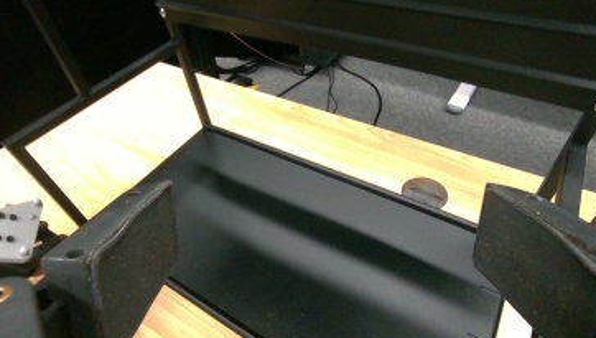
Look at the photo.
- Of point (488,14) and point (476,281), which has the smaller depth?
= point (488,14)
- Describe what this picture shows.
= Two dark gripper fingers reach over a flat black surface with a black frame on a light wooden table, with cables and a grey carpet in the background.
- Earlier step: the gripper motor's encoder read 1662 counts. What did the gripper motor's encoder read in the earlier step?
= 1662 counts
- Give the 3D distance separating point (10,0) and the tray seen at (341,254). Use cm.
= 129.5
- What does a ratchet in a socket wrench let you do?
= It lets you keep turning a fastener one way by swinging the handle back and forth without lifting the wrench off.
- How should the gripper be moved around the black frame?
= Move it slowly and keep the fingers clear of the thin bars so they don't bump or catch on them.
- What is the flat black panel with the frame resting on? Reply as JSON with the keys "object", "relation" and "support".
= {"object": "flat black panel", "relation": "on", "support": "light wooden table"}
